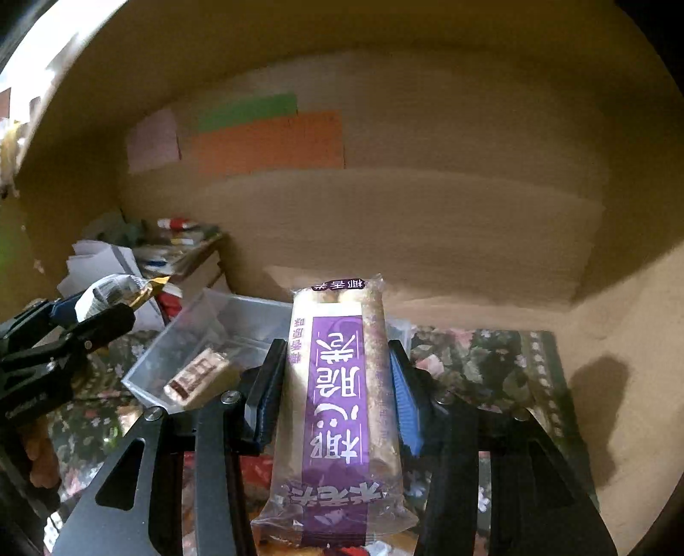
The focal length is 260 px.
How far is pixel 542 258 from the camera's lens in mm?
238

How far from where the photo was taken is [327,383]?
0.300 ft

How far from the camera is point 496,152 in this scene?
0.198 m

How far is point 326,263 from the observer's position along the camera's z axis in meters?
0.335

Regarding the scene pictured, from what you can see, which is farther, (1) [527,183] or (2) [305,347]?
(1) [527,183]

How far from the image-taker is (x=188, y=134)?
10.71 inches

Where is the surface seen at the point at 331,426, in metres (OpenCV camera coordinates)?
(-0.001, 0.047, 0.079)

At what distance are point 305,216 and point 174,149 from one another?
0.225m

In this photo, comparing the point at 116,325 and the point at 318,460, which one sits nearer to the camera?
the point at 318,460

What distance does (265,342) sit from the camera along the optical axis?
0.333m

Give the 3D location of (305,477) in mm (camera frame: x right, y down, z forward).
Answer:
(-9, 60, 66)

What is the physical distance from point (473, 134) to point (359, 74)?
0.401 feet

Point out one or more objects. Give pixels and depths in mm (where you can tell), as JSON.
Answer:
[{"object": "floral cloth", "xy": [492, 364], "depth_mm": 269}, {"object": "clear bin", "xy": [240, 315]}]

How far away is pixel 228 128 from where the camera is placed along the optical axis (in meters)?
0.259

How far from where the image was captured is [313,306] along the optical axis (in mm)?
121

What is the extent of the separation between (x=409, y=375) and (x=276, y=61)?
0.982ft

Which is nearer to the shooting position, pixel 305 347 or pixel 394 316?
pixel 305 347

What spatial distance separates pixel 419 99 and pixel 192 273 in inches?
13.20
